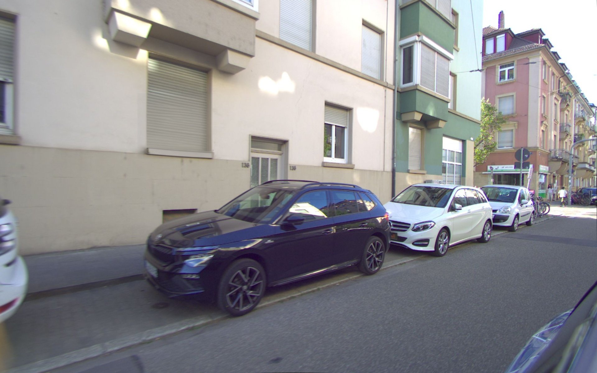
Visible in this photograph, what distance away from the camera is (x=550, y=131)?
3159cm

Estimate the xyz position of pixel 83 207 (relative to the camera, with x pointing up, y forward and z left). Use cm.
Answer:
(-45, 582, 398)

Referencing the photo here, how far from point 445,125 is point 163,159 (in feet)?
46.5

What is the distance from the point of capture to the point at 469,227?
767cm

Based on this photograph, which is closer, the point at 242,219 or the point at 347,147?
the point at 242,219

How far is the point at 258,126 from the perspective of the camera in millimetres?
8410

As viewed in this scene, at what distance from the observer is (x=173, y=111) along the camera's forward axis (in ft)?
38.3

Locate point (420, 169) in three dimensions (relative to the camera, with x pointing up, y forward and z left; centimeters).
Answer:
(60, 1400, -570)

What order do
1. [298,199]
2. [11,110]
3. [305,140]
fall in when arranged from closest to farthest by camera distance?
[298,199] < [11,110] < [305,140]

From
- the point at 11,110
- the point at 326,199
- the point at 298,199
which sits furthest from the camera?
the point at 11,110

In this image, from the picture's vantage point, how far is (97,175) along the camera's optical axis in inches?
235

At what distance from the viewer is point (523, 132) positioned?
2994 centimetres

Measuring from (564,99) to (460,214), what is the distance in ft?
130

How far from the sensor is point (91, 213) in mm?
5900

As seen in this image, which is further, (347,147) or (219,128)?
(347,147)

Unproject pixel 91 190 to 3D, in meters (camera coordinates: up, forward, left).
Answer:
(-0.14, 5.92, 3.88)

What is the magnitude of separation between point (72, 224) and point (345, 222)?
498 centimetres

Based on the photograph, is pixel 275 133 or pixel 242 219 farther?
pixel 275 133

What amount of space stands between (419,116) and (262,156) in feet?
25.3

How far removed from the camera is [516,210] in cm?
1072

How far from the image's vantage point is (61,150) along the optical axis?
18.3 feet

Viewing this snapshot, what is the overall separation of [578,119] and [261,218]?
183 feet

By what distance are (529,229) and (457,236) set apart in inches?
217
